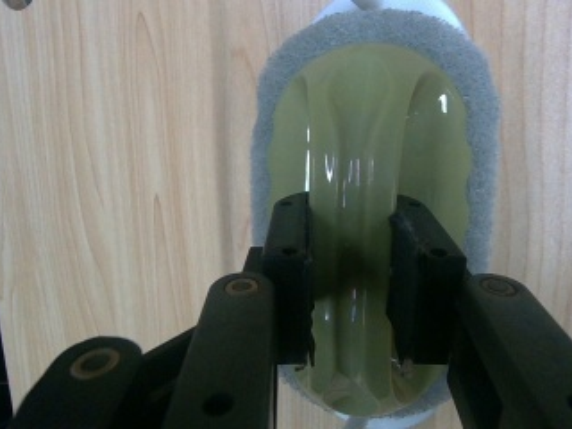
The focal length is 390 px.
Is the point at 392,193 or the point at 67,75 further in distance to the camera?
the point at 67,75

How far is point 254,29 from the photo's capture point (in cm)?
17.9

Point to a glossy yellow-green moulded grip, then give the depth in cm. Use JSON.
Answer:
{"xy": [361, 108], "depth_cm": 9.5}

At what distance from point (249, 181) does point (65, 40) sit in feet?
0.50

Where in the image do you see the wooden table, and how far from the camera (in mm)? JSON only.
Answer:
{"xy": [111, 134], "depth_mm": 235}

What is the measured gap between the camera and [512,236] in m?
0.14

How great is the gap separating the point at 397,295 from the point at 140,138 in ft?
0.61

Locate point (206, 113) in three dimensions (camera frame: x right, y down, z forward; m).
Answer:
(-0.040, -0.051, 0.200)

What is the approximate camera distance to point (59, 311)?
0.29 m

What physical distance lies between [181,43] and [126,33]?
0.04 meters

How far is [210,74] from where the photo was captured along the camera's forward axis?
195 mm

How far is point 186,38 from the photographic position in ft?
0.65

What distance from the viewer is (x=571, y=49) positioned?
0.408ft

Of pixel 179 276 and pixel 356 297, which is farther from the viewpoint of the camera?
pixel 179 276

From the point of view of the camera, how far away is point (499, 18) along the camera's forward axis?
0.436ft

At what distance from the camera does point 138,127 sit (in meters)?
0.22

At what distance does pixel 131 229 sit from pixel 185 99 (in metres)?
0.09

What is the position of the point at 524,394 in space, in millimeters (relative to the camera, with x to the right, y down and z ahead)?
(31, 23, 48)

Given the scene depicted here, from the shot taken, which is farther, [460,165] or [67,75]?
[67,75]
